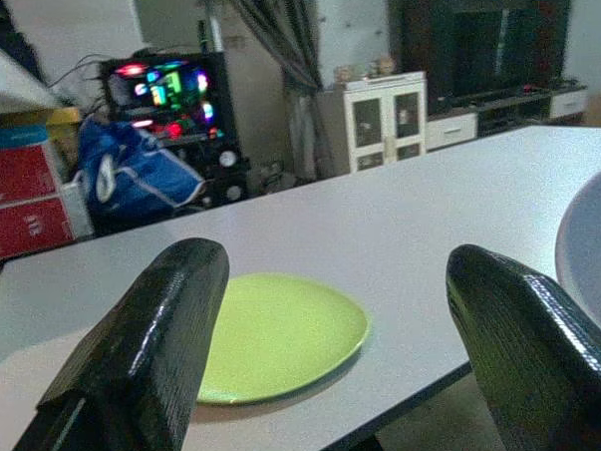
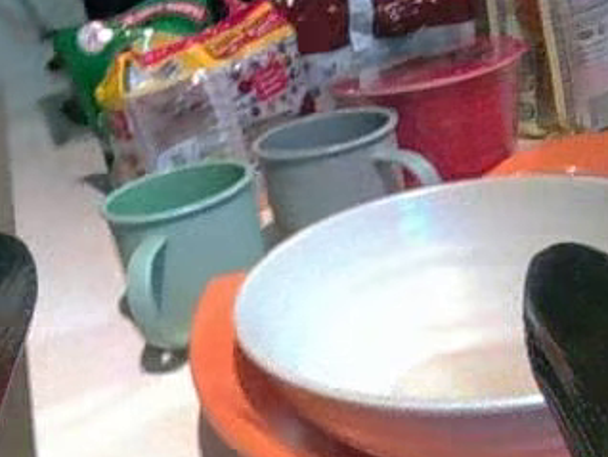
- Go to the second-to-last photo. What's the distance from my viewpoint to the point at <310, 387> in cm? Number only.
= 33.5
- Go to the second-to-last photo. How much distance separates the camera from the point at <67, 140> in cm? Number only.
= 94.5
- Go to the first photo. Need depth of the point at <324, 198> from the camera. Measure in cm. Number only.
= 87.3
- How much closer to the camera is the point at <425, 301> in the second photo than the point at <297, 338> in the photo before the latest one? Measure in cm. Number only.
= 6.1
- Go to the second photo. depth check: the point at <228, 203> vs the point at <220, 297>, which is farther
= point at <228, 203>
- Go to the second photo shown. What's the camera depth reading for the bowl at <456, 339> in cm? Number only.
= 32.3
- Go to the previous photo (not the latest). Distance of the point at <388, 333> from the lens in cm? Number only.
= 39.1
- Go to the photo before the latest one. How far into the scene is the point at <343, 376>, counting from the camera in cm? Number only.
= 34.4
